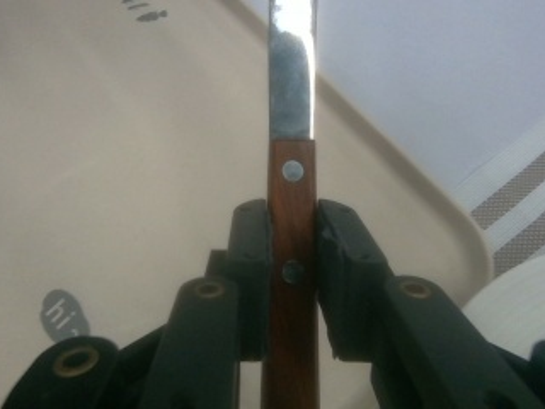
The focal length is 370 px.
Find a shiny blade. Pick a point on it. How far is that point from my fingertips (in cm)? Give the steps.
Where the fingertips would meet: at (287, 225), depth ≈ 11.2 cm
Shiny blade: at (300, 55), depth ≈ 9.0 cm
Ahead = object depth - fingertip depth = 9.0 - 11.2 = -2.2 cm
Right of the fingertips ≈ 0.2 cm
Down from the fingertips ≈ -4.3 cm
Total distance = sqrt(ahead^2 + right^2 + down^2) = sqrt((-2.2)^2 + 0.2^2 + (-4.3)^2) = 4.8 cm
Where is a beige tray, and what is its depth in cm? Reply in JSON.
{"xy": [82, 113], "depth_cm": 21.7}
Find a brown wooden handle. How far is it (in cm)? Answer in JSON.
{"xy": [290, 382], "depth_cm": 8.4}
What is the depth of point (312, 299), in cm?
8.8
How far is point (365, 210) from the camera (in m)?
0.194
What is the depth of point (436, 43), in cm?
23.7
